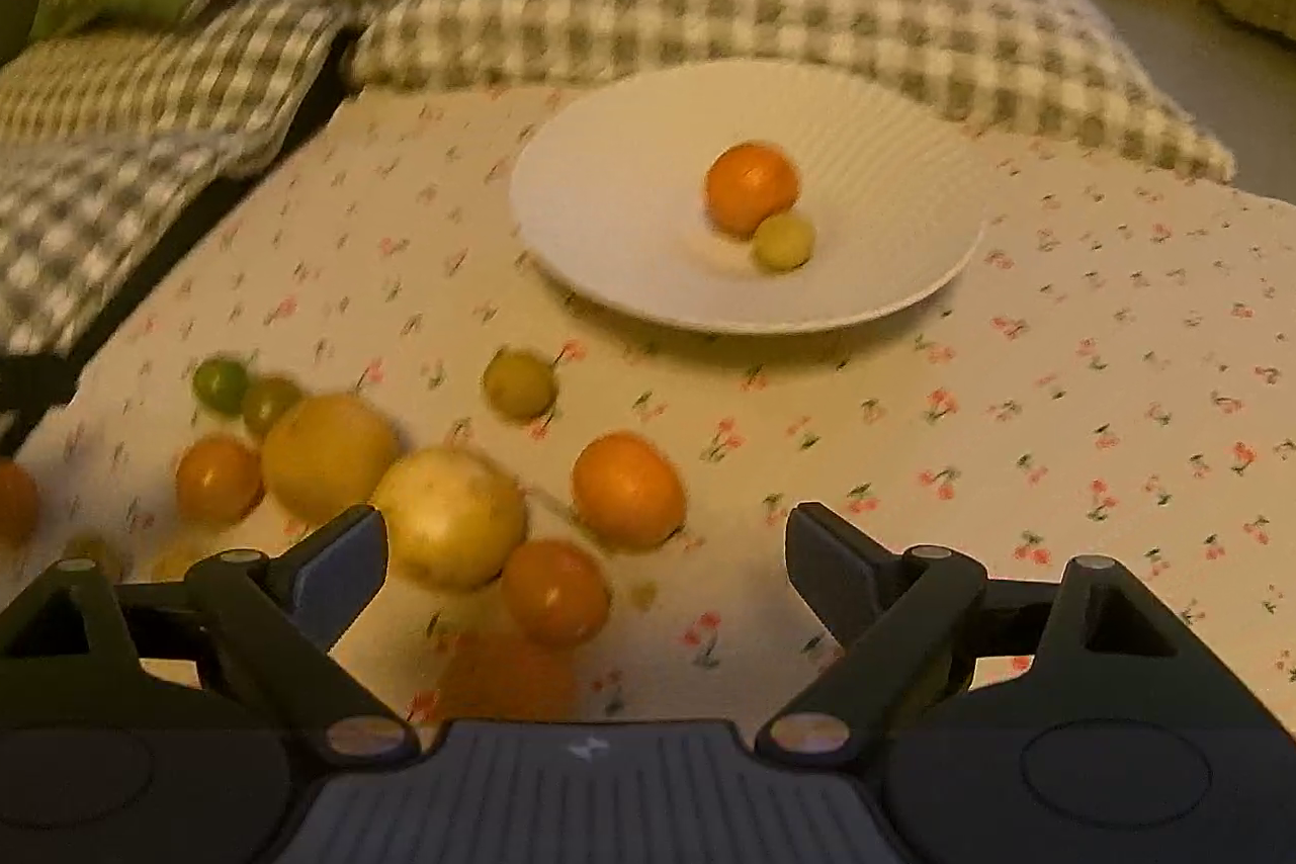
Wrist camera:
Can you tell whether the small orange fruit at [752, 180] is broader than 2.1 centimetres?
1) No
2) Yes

2

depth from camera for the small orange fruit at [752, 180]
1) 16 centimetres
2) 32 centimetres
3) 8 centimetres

2

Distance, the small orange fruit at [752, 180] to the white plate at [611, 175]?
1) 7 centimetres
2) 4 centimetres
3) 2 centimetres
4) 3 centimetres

1

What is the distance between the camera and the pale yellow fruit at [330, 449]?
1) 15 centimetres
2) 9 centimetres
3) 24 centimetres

3

